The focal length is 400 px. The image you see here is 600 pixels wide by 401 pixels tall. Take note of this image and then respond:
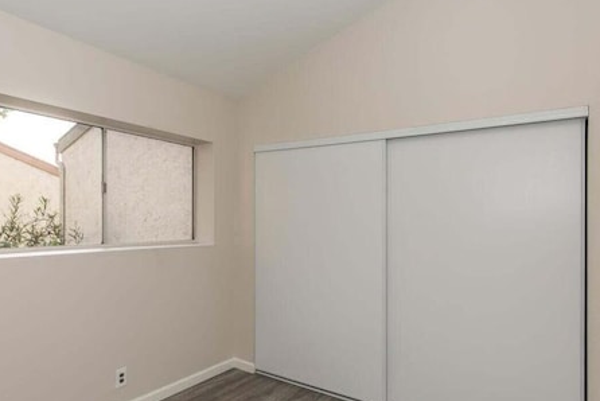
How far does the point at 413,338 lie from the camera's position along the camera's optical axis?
272 cm

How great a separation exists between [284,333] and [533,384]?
1763 mm

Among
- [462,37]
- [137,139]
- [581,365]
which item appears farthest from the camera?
[137,139]

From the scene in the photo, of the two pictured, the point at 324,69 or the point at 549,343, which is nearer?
the point at 549,343

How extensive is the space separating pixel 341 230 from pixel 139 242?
5.01 ft

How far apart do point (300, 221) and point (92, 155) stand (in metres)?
1.60

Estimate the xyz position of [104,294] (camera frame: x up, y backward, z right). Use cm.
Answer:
(-61, -258, -128)

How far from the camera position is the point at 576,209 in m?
2.21

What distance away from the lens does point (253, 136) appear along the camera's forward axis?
11.7ft

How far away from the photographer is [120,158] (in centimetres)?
292

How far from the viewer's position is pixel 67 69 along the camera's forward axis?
2381mm

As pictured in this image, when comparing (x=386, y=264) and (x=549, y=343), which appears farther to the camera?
(x=386, y=264)

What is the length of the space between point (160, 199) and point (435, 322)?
7.38ft

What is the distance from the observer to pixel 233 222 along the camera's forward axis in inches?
143

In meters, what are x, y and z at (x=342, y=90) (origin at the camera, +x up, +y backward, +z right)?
(0.82, -3.07, 0.32)

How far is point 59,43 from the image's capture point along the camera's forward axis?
2.34 meters

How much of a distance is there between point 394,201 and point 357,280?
25.2 inches

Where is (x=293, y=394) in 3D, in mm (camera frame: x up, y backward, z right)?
(-1497, -3062, -49)

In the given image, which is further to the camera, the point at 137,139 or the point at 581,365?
the point at 137,139

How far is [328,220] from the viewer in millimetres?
3091

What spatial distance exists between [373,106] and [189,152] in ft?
5.33

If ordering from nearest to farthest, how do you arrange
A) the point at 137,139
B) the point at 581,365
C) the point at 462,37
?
the point at 581,365 → the point at 462,37 → the point at 137,139

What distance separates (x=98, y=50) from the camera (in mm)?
2553
